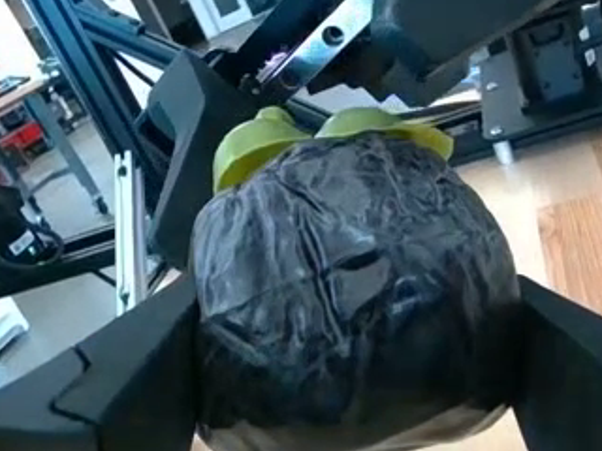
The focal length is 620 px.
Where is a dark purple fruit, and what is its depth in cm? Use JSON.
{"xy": [348, 301], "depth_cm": 7.7}
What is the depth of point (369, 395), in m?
0.076
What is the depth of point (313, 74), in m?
0.182
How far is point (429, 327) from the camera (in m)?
0.076
